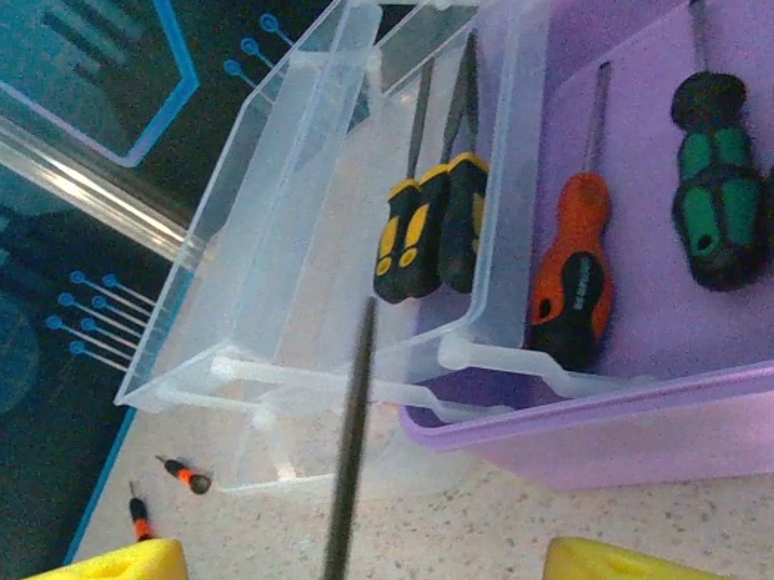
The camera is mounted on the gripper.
Moving the orange-black screwdriver seen at column 571, row 299 toward the green-handled screwdriver seen at column 717, row 203: is that a move to the left or to the right in this view? Answer: right
The direction from the orange-black screwdriver seen at column 571, row 299 to the green-handled screwdriver seen at column 717, row 203 in the image: down or up? Answer: up
